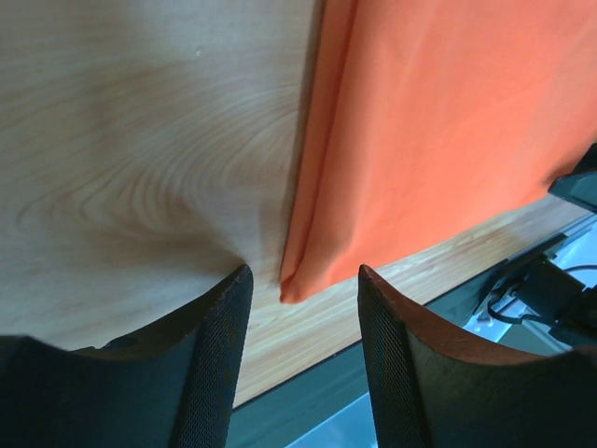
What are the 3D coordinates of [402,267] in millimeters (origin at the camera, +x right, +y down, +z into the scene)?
(66, 28, 247)

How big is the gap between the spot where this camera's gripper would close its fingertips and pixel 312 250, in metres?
0.012

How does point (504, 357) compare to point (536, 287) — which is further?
point (536, 287)

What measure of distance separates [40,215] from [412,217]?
0.166m

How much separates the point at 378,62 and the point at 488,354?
0.284 feet

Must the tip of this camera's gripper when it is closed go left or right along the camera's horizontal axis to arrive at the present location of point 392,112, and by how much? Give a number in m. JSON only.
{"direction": "right", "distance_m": 0.033}

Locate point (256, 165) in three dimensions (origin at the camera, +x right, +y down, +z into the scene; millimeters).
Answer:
(-16, -20, 122)

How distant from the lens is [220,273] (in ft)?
0.469

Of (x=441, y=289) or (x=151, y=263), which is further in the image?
(x=441, y=289)

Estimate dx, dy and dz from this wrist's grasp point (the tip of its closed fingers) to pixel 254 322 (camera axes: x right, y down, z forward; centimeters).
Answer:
(-2.4, 2.7, 3.0)

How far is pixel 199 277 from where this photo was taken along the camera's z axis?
0.137 metres

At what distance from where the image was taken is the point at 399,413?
8.4cm

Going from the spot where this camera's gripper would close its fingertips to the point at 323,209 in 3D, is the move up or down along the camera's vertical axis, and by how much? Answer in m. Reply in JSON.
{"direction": "up", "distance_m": 0.027}

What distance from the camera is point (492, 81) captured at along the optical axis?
0.534 feet

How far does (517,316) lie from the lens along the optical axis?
499 millimetres

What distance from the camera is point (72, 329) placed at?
0.383 ft

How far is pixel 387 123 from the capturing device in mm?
136

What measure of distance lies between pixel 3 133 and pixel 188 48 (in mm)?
44

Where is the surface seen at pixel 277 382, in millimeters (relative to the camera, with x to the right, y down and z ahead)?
(-18, 103, 239)

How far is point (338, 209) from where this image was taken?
14.2 cm

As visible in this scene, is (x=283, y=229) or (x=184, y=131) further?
(x=283, y=229)

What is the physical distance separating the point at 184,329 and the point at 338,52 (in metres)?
0.089

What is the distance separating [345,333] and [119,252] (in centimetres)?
18.5

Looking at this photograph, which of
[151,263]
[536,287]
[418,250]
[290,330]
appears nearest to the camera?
[151,263]

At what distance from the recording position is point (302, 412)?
30.0 cm

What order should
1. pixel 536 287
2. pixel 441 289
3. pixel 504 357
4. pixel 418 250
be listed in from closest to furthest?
pixel 504 357 < pixel 418 250 < pixel 441 289 < pixel 536 287
